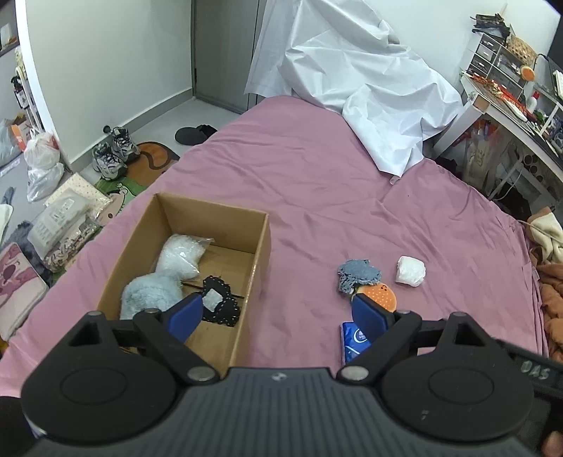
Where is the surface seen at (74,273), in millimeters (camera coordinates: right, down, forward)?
(-316, 59, 313)

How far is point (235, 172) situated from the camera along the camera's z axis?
0.461 m

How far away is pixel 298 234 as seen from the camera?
39.6 cm

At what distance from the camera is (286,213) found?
1.349ft

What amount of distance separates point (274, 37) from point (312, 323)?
0.779 metres

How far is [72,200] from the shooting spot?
33.25 inches

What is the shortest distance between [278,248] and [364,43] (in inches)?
29.10

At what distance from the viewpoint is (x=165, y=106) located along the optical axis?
1.328 meters

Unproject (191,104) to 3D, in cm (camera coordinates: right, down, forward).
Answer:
(-54.1, -81.7, 143.6)

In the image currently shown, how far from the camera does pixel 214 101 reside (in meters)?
1.433

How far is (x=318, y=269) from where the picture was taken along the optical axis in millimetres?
368

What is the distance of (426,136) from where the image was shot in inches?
25.22

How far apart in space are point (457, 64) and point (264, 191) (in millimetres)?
921

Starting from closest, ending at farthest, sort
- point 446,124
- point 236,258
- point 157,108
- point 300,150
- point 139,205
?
1. point 236,258
2. point 139,205
3. point 300,150
4. point 446,124
5. point 157,108

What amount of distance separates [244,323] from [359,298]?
5.51 inches

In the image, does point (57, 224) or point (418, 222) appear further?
point (57, 224)

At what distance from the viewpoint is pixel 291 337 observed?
1.021ft

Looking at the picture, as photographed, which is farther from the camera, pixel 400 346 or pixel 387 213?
pixel 387 213

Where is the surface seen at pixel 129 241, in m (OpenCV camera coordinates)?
(-0.168, 0.008, 0.264)

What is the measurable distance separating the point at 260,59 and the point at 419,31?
608mm

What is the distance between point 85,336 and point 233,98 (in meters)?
1.546

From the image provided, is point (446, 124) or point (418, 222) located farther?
point (446, 124)

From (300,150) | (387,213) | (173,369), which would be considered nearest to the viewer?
(173,369)
